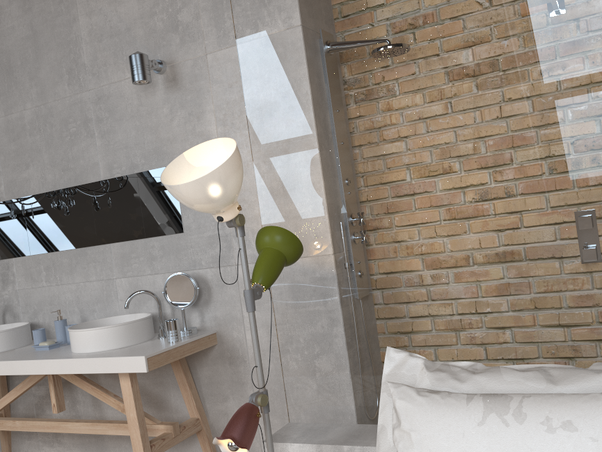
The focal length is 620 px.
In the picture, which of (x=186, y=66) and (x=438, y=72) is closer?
(x=438, y=72)

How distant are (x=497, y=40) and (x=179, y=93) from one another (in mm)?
1908

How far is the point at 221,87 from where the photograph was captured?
325 centimetres

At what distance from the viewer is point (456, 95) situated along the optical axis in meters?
2.07

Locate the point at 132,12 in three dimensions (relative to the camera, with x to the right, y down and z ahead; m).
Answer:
(-0.95, -1.21, 3.50)

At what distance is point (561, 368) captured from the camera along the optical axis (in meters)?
1.76

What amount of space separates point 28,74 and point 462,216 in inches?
120

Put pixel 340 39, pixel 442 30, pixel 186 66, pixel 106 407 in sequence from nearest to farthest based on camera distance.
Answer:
pixel 442 30 < pixel 340 39 < pixel 186 66 < pixel 106 407

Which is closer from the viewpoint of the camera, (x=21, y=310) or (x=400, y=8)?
(x=400, y=8)

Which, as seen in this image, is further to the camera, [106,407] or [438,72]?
[106,407]

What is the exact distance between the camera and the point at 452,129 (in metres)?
2.08

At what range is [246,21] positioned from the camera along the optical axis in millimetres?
2426

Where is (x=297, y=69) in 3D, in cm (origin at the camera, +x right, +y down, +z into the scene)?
(-1, -59, 234)

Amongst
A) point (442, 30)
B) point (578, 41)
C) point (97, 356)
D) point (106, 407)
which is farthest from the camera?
point (106, 407)

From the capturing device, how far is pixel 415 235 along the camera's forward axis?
2.16m

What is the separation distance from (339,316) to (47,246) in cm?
238

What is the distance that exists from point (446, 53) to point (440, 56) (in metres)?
0.02

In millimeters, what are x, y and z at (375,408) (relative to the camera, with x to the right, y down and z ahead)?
(276, 674, 2279)

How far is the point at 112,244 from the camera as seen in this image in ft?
12.1

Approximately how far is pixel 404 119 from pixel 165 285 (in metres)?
1.76

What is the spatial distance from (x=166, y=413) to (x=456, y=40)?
2621 mm

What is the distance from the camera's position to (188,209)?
341 centimetres

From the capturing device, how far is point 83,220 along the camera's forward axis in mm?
3773
